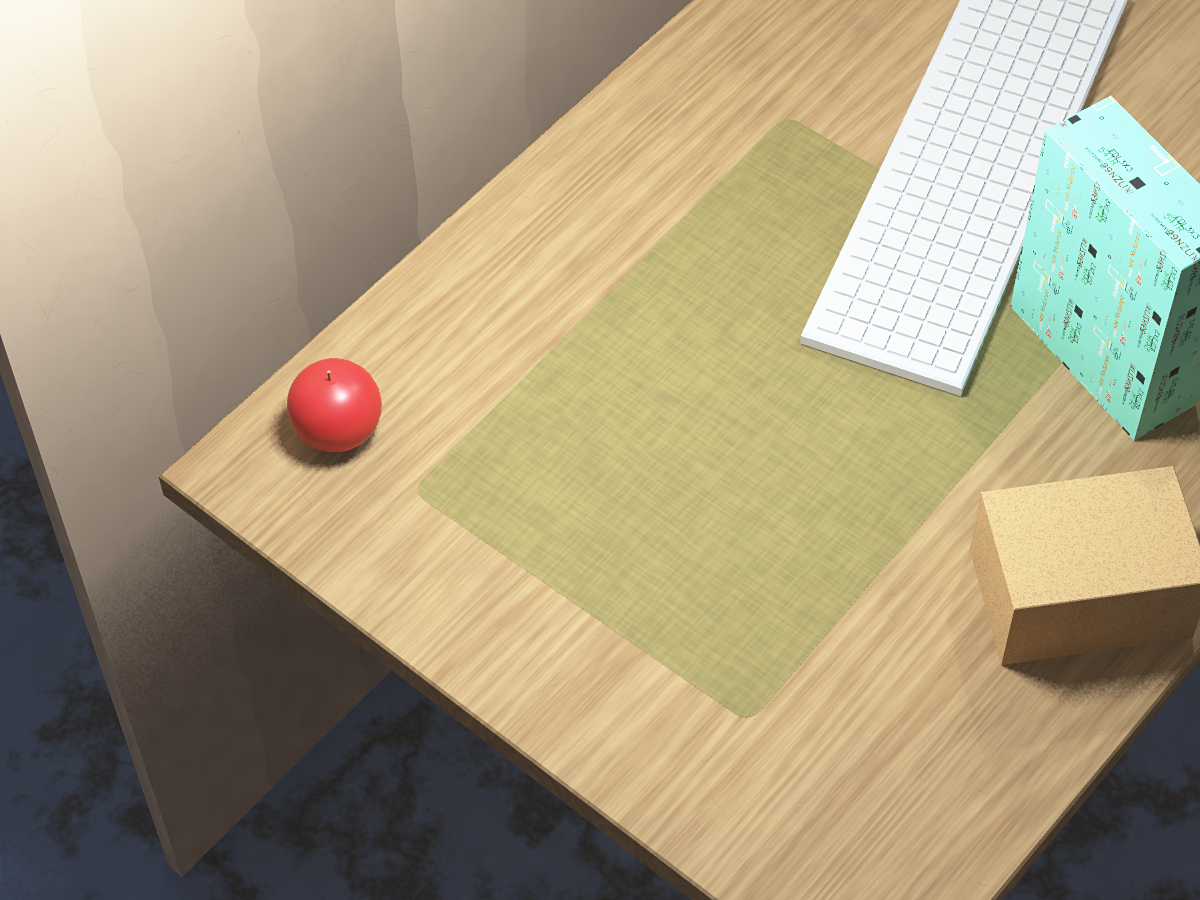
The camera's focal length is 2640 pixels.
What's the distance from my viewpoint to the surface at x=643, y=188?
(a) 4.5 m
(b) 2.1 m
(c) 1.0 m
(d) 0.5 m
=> (b) 2.1 m
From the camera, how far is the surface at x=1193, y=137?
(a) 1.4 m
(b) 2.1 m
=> (b) 2.1 m
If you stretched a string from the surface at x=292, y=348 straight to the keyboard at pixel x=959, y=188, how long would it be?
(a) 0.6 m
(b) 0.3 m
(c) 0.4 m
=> (a) 0.6 m
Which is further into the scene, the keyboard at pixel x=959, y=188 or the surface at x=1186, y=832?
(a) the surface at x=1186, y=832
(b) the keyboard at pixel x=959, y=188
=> (a) the surface at x=1186, y=832
